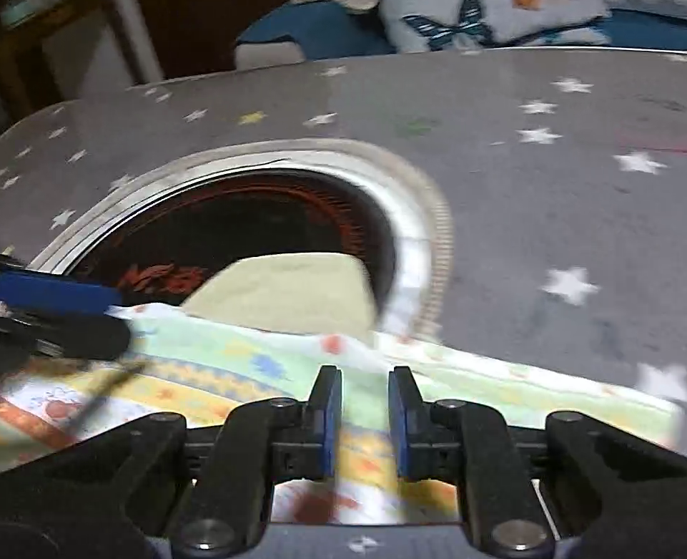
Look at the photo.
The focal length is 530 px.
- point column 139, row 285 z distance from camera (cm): 26.0
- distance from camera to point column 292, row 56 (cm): 47.1
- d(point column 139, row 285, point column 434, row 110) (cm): 20.7
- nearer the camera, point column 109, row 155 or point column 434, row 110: point column 434, row 110
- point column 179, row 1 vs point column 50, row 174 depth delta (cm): 169.1
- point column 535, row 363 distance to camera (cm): 17.6
